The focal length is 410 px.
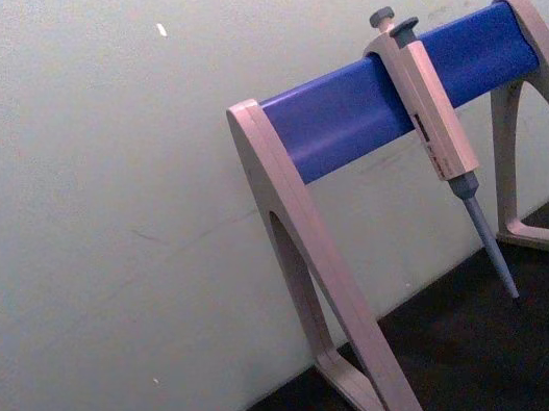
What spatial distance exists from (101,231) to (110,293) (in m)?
0.06

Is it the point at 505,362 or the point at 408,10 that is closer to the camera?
the point at 505,362

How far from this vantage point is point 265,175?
283 mm

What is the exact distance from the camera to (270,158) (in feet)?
0.91

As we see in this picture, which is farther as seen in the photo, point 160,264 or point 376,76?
point 160,264

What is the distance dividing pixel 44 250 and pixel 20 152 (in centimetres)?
8.6

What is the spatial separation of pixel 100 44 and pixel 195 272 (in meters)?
0.22

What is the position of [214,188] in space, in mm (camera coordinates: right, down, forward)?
(-59, -16, 404)

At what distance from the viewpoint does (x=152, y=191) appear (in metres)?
0.39

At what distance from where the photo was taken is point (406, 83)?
279mm

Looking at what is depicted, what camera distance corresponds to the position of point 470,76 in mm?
317

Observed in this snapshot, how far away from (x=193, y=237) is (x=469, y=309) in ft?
0.93

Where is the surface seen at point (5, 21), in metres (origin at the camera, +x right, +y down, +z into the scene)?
(-0.216, -0.149, 0.333)

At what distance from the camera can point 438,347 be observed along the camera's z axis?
1.253 ft

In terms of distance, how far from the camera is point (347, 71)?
11.57 inches

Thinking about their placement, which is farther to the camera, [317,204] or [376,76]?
[317,204]

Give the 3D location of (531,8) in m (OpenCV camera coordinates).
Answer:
(0.207, -0.159, 0.319)

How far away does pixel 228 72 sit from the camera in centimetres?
39.1

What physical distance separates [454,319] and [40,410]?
403 mm

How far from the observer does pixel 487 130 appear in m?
0.49

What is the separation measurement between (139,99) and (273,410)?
324 millimetres
